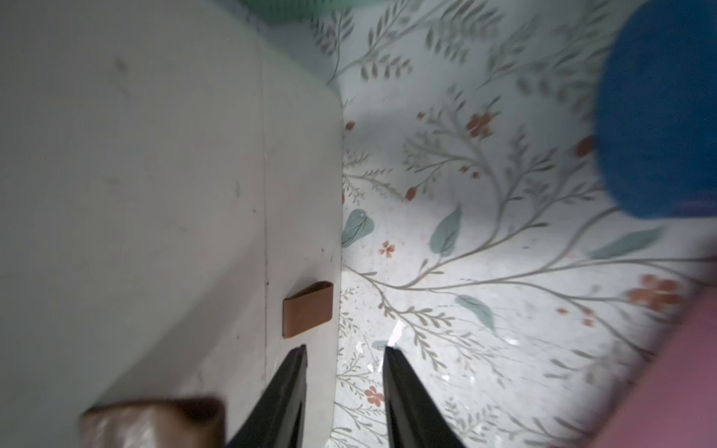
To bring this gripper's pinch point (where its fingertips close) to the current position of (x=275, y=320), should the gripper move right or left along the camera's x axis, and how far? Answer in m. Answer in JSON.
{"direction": "left", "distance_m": 0.037}

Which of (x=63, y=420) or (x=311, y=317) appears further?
(x=311, y=317)

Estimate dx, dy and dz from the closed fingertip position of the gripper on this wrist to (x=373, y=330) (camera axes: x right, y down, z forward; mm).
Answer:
(17, 23, 84)

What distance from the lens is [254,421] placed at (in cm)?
6.2

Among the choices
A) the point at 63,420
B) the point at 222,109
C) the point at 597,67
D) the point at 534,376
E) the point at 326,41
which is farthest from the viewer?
the point at 326,41

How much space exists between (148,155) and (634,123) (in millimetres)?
191

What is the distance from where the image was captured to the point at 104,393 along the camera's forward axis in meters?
0.067

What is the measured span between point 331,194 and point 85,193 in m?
0.117

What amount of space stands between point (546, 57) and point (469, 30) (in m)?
0.041

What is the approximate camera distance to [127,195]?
0.069 meters

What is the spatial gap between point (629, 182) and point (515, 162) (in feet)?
0.149

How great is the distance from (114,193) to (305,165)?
85mm

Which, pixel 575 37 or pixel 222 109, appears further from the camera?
pixel 575 37

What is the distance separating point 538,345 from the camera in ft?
0.443

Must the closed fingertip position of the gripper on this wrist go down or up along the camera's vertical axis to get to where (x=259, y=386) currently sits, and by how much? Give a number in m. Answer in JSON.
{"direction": "down", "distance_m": 0.023}

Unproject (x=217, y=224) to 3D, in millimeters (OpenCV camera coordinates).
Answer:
(-49, 2, 94)

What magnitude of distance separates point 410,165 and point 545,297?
0.324 feet

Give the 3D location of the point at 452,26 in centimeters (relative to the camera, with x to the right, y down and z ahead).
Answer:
(5.9, -10.2, 14.2)

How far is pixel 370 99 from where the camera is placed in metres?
0.166

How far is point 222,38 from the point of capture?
0.092 m

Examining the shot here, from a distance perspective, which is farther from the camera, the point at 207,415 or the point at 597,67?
the point at 597,67

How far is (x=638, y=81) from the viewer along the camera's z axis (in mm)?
109

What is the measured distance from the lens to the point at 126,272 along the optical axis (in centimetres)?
7.0

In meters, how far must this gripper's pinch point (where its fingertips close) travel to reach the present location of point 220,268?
0.060

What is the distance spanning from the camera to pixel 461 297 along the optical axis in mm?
151

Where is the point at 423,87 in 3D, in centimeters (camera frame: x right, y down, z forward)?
(4.6, -7.4, 15.1)

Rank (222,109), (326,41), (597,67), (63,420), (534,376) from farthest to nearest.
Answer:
(326,41)
(534,376)
(597,67)
(222,109)
(63,420)
